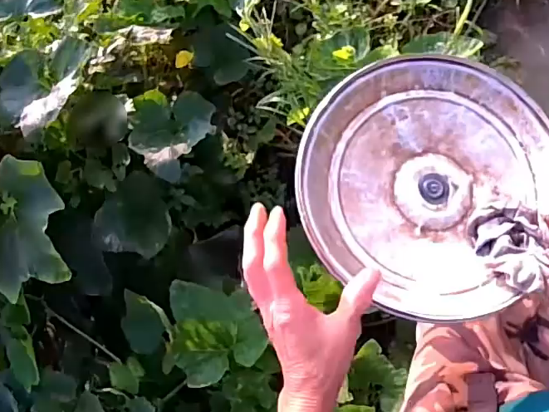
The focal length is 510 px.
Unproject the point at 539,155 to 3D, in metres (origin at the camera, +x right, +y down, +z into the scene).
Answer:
(0.261, -0.051, 0.459)

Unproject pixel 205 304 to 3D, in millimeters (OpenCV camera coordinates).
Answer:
(-163, 211, 1128)

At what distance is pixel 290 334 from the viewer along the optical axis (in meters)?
0.375

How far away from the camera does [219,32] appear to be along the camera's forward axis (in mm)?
1382

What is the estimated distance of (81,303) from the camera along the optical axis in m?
1.369

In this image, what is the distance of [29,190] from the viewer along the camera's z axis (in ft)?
3.377

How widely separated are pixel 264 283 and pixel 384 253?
0.129m

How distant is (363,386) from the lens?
3.666 ft

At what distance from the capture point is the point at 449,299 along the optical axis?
42.9cm

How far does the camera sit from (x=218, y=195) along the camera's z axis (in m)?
1.418

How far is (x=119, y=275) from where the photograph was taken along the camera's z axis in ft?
4.319

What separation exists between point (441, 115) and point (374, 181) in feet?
0.325

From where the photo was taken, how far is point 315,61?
1.130 meters

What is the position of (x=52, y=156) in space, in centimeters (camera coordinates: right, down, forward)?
(-60.4, -11.9, 126.0)
